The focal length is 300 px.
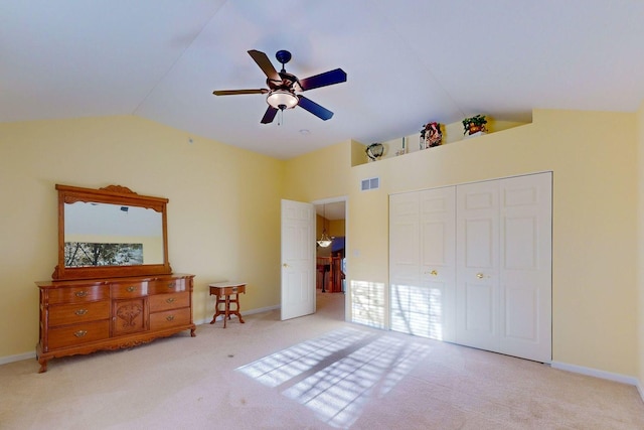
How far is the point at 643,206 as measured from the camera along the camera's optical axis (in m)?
2.61

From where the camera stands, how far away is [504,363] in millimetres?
3260

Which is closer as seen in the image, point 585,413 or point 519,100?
point 585,413

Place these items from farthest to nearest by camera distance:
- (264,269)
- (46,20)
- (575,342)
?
(264,269), (575,342), (46,20)

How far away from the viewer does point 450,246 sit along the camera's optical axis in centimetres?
394

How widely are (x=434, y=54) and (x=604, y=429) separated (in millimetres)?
3231

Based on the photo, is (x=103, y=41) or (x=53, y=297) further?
(x=53, y=297)

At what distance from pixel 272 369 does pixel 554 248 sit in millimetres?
3239

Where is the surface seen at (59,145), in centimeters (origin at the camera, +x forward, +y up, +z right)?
(367, 85, -321)

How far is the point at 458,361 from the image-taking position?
10.9 ft

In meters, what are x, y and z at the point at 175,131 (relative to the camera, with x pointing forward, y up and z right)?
(4.73, 1.32, -2.31)

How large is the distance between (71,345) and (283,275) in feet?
9.17

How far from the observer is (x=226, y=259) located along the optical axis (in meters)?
5.29

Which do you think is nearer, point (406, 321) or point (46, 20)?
point (46, 20)

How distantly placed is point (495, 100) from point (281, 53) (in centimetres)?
245

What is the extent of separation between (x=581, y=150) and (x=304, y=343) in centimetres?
381

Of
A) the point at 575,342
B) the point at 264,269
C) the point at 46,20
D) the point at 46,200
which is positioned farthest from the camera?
the point at 264,269

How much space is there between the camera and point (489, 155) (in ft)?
12.0

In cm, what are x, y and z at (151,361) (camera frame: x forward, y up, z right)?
(333, -162, -189)

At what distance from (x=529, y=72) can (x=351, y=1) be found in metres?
1.71

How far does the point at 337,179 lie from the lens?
5281 millimetres

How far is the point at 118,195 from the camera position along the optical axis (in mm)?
4082

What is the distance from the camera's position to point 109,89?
3240 millimetres
